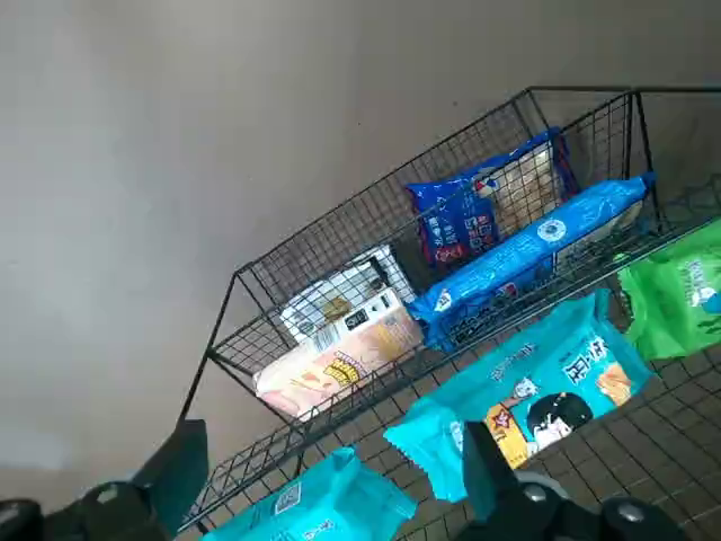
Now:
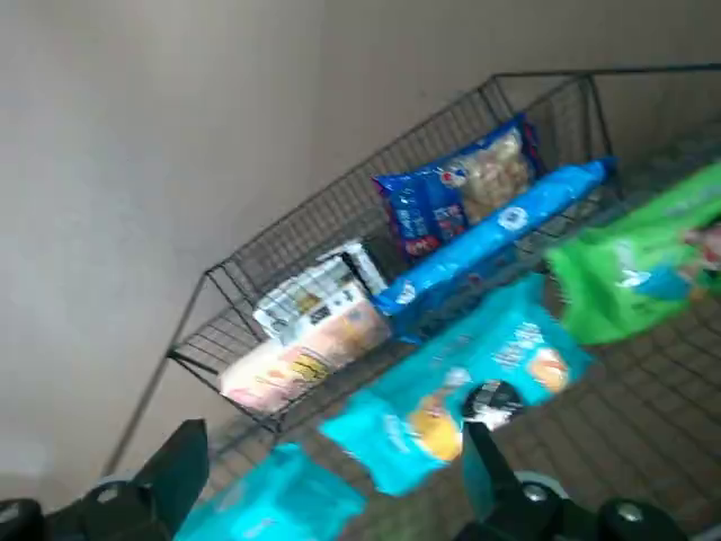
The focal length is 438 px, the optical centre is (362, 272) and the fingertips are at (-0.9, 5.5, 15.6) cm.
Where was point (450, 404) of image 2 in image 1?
[518, 414]
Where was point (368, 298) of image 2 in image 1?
[404, 304]
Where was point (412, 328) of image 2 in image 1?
[448, 337]
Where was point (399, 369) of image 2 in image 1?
[459, 377]
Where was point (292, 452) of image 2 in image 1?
[348, 456]
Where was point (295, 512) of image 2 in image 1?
[353, 515]
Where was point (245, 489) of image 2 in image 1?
[301, 491]
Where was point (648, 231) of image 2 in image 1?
[717, 251]
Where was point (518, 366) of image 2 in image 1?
[585, 379]
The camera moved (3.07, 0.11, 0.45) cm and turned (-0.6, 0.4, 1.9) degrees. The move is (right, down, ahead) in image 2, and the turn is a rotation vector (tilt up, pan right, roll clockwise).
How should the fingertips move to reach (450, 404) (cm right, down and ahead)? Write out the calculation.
Match in image 1: (518, 414)
Lens distortion: small
Without the rotation = (518, 414) rotated by (0.6, -0.4, -1.9) degrees = (519, 403)
Disparity in x = 519 - 450 = 69 px
Pixels from centre = 519 - 362 = 157 px
Depth = (focal length * move right - pixels from centre * move ahead) / disparity = (438 * 3.07 - 157 * 0.45) / 69 = (1344.66 - 70.65) / 69 = 1274.01 / 69 = 18.5 cm
Right of the camera = (x - centre x) * depth / focal length = (450 - 362) * 18.5 / 438 = 3.7 cm
Down from the camera = (y - centre y) * depth / focal length = (404 - 272) * 18.5 / 438 = 5.6 cm
From the fingertips = (right, down, depth) - fingertips = (3.7, 5.6, 18.5) - (-0.9, 5.5, 15.6) = (4.6, 0.1, 2.9) cm
Would closing now pinch that exact spot? no
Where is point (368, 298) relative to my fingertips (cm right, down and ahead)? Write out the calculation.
Match in image 1: (404, 304)
Lens distortion: small
Without the rotation = (404, 304) rotated by (0.6, -0.4, -1.9) degrees = (402, 298)
Disparity in x = 402 - 368 = 34 px
Pixels from centre = 402 - 362 = 40 px
Depth = (focal length * move right - pixels from centre * move ahead) / disparity = (438 * 3.07 - 40 * 0.45) / 34 = (1344.66 - 18) / 34 = 1326.66 / 34 = 39.0 cm
Right of the camera = (x - centre x) * depth / focal length = (368 - 362) * 39.0 / 438 = 0.5 cm
Down from the camera = (y - centre y) * depth / focal length = (298 - 272) * 39.0 / 438 = 2.3 cm
From the fingertips = (right, down, depth) - fingertips = (0.5, 2.3, 39.0) - (-0.9, 5.5, 15.6) = (1.4, -3.2, 23.4) cm
Would closing now pinch that exact spot? no
